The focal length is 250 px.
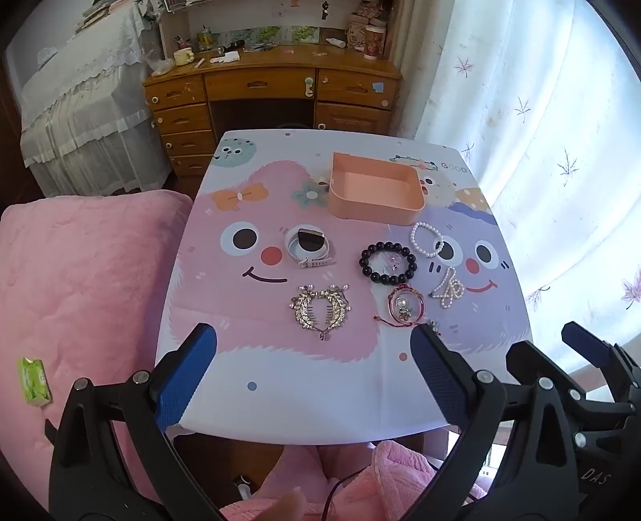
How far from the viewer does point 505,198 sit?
0.424m

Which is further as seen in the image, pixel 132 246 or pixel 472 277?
pixel 132 246

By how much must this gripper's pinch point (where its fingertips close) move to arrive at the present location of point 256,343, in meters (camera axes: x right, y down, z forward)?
(-0.081, 0.094, 0.191)

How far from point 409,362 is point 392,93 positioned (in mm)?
1007

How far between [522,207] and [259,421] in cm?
60.9

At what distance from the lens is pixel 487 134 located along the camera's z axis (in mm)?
442

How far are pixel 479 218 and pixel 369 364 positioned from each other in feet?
1.344

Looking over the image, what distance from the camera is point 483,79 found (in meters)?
0.427

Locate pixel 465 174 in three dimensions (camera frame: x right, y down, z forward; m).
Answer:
(0.409, -0.208, 0.550)

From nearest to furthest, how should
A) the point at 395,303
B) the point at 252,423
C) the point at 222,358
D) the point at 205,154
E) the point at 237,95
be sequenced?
the point at 252,423 < the point at 222,358 < the point at 395,303 < the point at 237,95 < the point at 205,154

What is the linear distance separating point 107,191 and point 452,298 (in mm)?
1907

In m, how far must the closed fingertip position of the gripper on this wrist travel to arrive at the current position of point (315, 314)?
0.225

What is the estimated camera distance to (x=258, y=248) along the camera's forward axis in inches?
15.76

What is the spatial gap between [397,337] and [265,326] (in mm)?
193

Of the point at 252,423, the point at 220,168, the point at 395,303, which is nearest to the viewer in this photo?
the point at 252,423

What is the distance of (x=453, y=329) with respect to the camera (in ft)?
1.111

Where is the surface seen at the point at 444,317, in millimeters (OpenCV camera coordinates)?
(212, 107, 349)

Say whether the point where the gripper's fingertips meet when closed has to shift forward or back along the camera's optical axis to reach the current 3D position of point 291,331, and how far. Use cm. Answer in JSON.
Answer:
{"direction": "forward", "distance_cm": 20.3}

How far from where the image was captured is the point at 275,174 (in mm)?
495

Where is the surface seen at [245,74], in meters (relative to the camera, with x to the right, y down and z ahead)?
(-0.286, -0.741, 0.807)

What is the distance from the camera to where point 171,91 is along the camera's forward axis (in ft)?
2.731

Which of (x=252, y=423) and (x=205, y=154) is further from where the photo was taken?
(x=205, y=154)

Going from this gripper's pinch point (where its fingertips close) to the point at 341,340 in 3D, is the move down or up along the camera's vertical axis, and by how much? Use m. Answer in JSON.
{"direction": "down", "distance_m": 0.090}

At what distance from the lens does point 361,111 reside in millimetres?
948

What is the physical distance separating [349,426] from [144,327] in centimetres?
50.1

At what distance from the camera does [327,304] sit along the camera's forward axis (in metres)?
0.357
